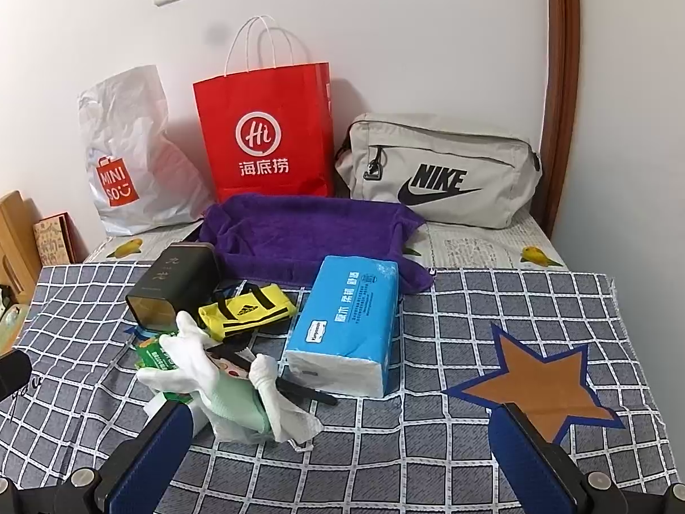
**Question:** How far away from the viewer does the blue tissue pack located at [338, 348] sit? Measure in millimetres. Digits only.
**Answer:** 304

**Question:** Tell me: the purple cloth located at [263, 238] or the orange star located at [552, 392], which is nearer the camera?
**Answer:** orange star

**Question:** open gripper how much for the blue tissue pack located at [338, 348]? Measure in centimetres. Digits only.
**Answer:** 9.0

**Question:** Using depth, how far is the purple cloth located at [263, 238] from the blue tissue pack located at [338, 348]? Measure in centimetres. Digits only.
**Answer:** 32.2

